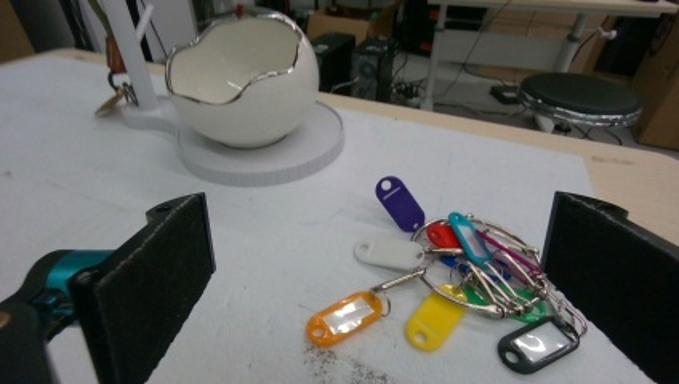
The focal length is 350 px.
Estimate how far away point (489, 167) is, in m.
0.332
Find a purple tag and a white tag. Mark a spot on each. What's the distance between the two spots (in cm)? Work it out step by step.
Purple tag: pixel (394, 196), depth ≈ 25.2 cm
White tag: pixel (394, 253), depth ≈ 23.2 cm
Gap across the image ≈ 3.8 cm
Depth gap = 25.2 - 23.2 = 2.0 cm
Straight-line distance = √(gap across the image² + depth gap²) = √(3.8² + 2.0²) = 4.3 cm
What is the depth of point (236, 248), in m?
0.244
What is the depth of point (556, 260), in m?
0.093
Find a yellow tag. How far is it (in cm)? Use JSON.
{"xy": [429, 325], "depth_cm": 19.8}
